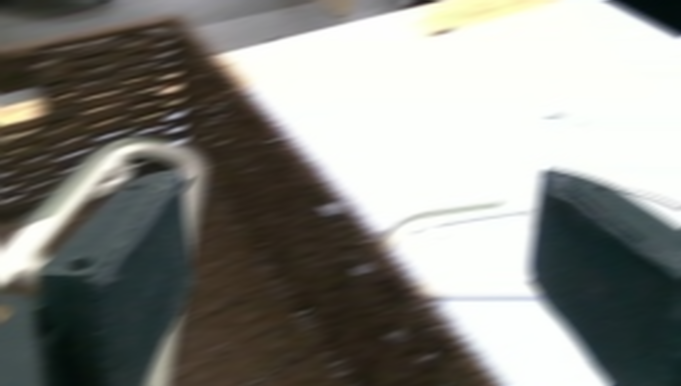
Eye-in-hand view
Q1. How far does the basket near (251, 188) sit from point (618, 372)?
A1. About 0.237 m.

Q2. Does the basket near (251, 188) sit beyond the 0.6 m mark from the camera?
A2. No.

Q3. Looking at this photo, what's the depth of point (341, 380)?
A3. About 0.279 m.

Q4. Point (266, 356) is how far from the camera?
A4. About 0.285 m.

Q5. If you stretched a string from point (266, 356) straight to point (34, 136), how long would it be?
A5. About 0.195 m.

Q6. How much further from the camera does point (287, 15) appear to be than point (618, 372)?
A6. About 1.739 m.

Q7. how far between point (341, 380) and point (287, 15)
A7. About 1.723 m.

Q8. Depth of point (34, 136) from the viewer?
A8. About 0.304 m.

